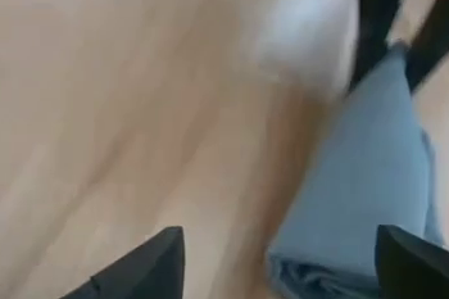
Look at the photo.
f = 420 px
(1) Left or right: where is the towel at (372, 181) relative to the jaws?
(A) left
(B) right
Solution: B
